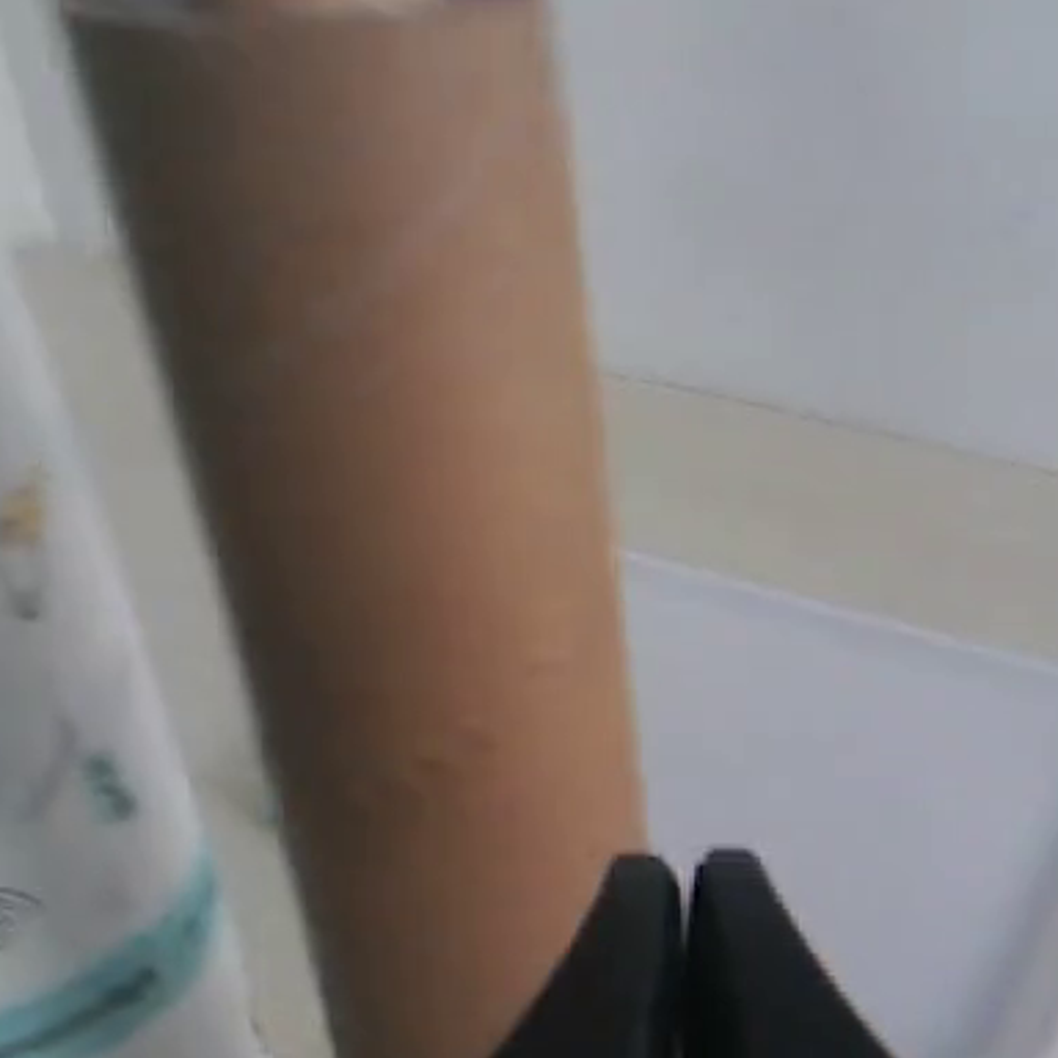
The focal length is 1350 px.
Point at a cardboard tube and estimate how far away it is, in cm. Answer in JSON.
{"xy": [345, 196], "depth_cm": 12.6}
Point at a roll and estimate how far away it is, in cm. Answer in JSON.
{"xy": [37, 1001], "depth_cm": 27.2}
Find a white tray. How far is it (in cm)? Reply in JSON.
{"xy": [951, 803], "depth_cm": 44.3}
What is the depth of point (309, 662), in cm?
15.3
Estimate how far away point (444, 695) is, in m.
0.15
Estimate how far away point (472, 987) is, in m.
0.18
